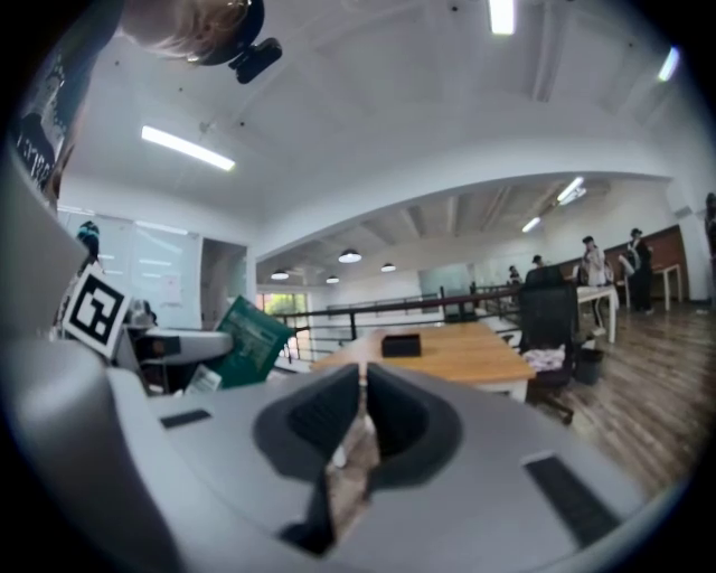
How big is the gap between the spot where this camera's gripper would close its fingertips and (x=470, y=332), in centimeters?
124.0

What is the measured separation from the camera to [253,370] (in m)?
0.168

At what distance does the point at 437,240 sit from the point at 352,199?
5661mm

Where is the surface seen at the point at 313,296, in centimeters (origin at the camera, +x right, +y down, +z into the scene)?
(-224.5, 64.0, 750.3)

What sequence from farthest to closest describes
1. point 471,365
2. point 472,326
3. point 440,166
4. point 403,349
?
1. point 440,166
2. point 472,326
3. point 403,349
4. point 471,365

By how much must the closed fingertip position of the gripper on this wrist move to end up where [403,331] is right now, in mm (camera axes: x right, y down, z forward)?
(356, 379, 1298)

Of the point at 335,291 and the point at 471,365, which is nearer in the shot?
the point at 471,365

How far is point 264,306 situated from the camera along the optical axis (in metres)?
6.491

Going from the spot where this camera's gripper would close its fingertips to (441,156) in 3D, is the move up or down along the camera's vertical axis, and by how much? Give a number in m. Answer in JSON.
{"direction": "up", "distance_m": 1.550}

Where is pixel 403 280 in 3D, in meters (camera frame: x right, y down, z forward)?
(1.731, -0.072, 7.106)

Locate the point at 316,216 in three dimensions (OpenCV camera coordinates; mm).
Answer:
(-706, -987, 2395)

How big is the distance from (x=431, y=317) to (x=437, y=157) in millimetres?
5805

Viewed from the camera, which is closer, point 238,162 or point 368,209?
point 368,209

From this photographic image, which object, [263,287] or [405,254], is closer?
[263,287]

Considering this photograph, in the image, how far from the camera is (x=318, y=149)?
2.560 meters

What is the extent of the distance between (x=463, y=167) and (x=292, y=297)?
294.12 inches

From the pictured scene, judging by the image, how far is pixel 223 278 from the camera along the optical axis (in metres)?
3.264

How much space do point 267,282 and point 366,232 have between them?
4238 mm

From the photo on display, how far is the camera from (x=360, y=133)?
7.116ft

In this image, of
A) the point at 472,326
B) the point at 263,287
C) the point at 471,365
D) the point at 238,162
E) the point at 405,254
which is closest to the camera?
the point at 471,365

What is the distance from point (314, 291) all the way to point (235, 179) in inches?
212.61

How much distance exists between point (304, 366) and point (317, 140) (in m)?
3.745

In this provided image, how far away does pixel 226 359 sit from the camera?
15.5cm

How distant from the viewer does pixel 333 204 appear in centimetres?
226.1

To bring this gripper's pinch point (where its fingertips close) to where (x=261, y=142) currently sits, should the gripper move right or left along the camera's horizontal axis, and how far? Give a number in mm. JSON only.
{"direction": "left", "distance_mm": 1707}

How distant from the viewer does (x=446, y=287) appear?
655.1 centimetres

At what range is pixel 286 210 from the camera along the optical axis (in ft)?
9.089
